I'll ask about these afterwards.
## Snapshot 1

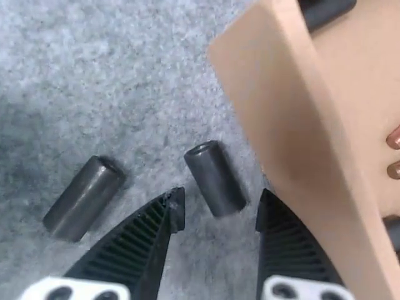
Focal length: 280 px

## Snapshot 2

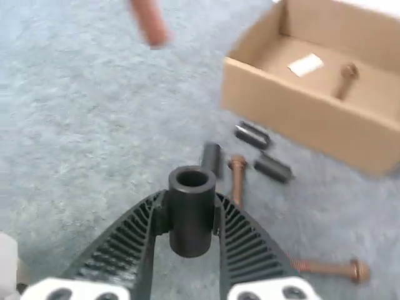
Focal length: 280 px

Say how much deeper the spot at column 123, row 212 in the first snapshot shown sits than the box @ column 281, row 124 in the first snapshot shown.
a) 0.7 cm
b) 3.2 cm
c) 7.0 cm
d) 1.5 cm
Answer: b) 3.2 cm
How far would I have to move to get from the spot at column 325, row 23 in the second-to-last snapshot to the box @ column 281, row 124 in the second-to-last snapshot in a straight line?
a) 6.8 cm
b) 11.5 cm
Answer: a) 6.8 cm
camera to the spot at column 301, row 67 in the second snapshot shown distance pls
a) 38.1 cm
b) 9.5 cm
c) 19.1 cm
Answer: a) 38.1 cm
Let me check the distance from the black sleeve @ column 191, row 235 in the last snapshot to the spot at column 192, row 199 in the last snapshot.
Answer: 2.1 cm
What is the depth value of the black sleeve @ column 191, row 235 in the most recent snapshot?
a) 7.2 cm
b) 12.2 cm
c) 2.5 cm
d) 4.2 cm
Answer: b) 12.2 cm
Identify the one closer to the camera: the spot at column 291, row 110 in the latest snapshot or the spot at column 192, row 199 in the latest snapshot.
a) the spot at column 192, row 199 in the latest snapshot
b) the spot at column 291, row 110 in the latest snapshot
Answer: a) the spot at column 192, row 199 in the latest snapshot
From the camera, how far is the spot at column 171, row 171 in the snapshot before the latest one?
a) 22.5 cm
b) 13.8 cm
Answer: b) 13.8 cm
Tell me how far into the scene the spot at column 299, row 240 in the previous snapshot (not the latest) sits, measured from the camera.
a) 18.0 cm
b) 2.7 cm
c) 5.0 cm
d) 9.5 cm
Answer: d) 9.5 cm
